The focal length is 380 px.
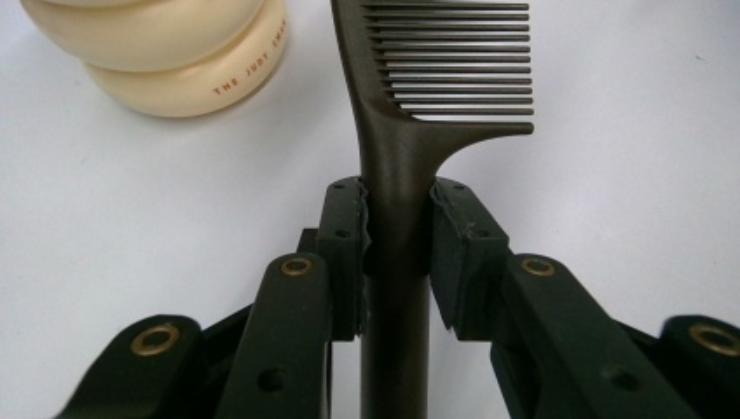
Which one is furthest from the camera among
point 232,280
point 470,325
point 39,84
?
point 39,84

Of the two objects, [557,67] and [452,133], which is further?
[557,67]

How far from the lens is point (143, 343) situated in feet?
0.191

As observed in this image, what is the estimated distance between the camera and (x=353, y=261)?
0.252 feet

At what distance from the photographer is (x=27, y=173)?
0.596 ft

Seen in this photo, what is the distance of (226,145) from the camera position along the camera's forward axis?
7.29 inches

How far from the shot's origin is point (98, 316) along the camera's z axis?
6.15 inches

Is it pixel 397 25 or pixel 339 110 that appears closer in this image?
pixel 397 25

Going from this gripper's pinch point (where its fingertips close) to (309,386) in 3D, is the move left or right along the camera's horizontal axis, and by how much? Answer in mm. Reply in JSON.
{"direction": "left", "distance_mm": 18}

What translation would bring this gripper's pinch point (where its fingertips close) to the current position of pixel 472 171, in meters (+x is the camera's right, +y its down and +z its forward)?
(0.038, -0.020, 0.066)

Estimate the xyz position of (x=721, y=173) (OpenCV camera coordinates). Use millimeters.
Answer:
(165, -17, 176)

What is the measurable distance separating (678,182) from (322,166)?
16.6 centimetres

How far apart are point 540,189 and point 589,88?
0.219ft

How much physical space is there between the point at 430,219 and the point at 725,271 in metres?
0.150

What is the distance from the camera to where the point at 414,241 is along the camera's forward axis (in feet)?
0.318

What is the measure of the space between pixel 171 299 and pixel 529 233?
156mm

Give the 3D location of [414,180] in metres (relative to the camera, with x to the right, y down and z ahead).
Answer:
(0.011, -0.007, 0.094)

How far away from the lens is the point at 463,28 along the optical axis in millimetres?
93

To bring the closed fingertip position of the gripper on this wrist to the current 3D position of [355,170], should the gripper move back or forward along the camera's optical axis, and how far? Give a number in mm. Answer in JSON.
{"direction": "forward", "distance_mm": 67}

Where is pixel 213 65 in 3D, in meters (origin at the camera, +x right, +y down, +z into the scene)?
(-0.068, -0.063, 0.165)

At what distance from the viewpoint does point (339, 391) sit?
0.144 metres

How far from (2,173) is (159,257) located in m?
0.095

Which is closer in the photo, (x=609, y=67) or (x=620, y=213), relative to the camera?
(x=620, y=213)

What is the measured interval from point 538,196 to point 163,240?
0.171m

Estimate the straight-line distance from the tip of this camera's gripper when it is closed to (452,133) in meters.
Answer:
0.030

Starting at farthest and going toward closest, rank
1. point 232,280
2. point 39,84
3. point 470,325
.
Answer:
point 39,84 → point 232,280 → point 470,325

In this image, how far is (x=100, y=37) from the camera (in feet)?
0.460
